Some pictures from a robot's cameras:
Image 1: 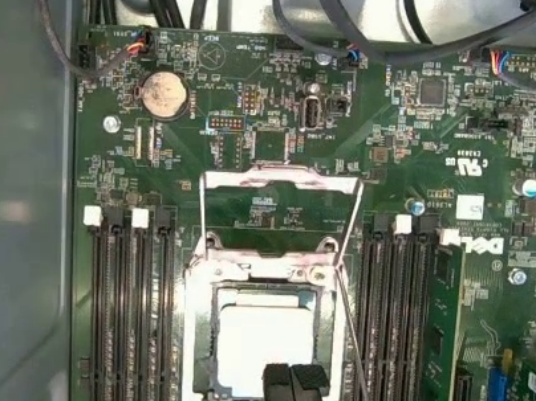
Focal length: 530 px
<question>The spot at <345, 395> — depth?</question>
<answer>It's roughly 260 millimeters from the lens.</answer>
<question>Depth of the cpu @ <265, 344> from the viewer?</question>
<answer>The camera is 247 millimeters from the cpu @ <265, 344>.</answer>
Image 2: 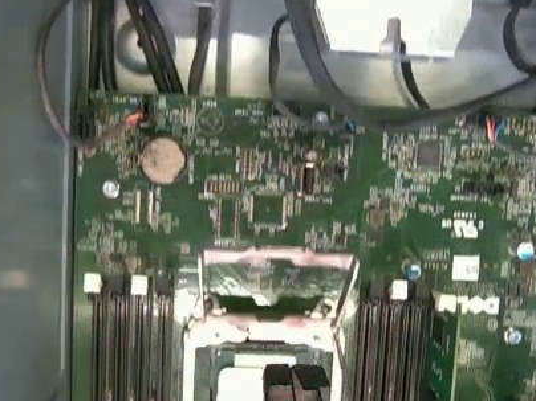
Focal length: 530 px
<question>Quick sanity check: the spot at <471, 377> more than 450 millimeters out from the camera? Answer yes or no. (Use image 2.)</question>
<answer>No.</answer>
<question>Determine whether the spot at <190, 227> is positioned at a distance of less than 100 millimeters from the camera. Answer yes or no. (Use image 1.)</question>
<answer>No.</answer>
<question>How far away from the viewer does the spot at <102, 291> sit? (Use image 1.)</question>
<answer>246 millimeters from the camera.</answer>
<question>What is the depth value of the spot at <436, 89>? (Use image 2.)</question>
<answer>The camera is 259 millimeters from the spot at <436, 89>.</answer>
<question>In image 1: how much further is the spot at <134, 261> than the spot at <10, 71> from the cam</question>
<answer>It's 70 millimeters farther away.</answer>
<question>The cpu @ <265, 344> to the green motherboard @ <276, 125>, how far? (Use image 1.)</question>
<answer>It comes to 102 millimeters.</answer>
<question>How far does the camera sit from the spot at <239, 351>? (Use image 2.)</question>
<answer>The spot at <239, 351> sits about 249 millimeters away.</answer>
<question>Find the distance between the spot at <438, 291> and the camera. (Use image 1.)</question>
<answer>About 243 millimeters from the camera.</answer>
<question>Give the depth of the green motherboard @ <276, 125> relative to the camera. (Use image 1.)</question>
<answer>The green motherboard @ <276, 125> sits about 244 millimeters away.</answer>
